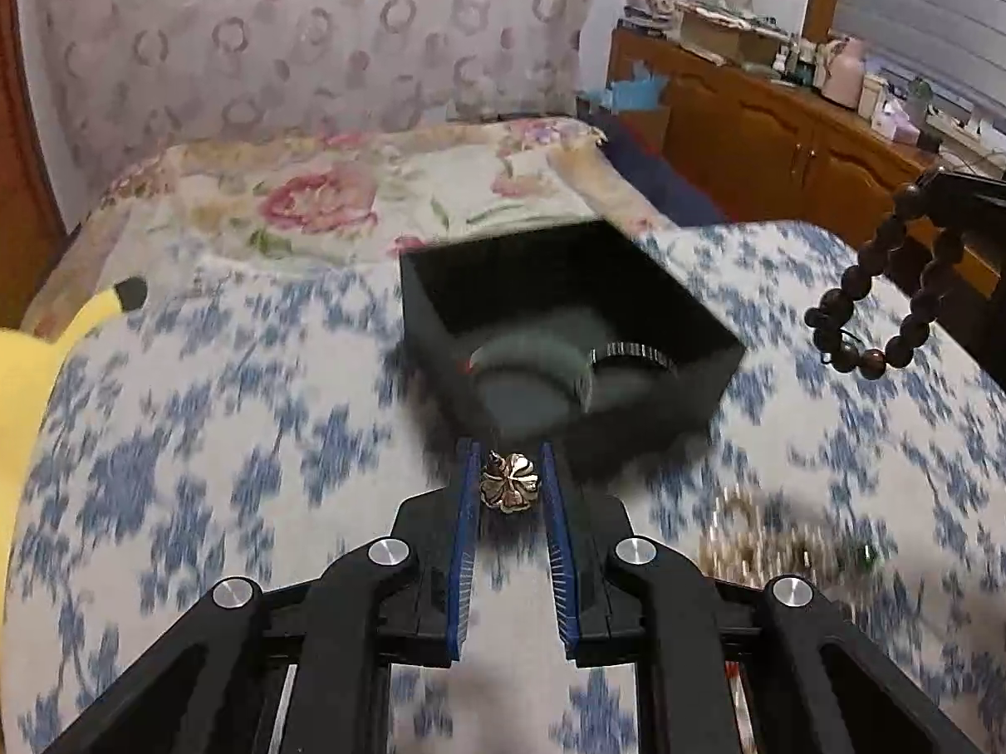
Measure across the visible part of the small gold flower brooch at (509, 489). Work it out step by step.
Actual span ≈ 1.6 cm
Edges: (509, 454), (509, 514)
Span in the image = 514 - 454 = 60 px
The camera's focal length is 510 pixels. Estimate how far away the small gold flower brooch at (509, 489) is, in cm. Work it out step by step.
Depth = focal length * actual span / span in the image = 510 * 1.6 / 60 = 13.6 cm
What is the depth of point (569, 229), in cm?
29.4
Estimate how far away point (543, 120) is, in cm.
142.2
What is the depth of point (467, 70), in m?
1.91
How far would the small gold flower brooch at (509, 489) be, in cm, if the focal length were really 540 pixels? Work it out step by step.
Depth = focal length * actual span / span in the image = 540 * 1.6 / 60 = 14.4 cm
